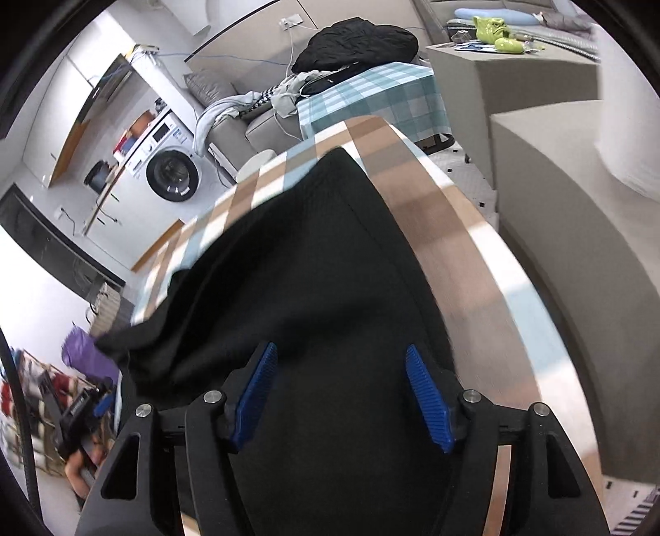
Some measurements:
how far between pixel [276, 406] and pixel [550, 240]
Measure in centimeters. My estimate is 28.6cm.
What depth does the camera see pixel [276, 406] at, in centimeters? The camera is 17.2cm from pixel [276, 406].
I'm trying to figure out if pixel [325, 390] or pixel [373, 78] is closer to the camera. Which? Should be pixel [325, 390].
Relative to the camera, is pixel [142, 191] nearer than pixel [545, 215]? Reply YES or NO. NO
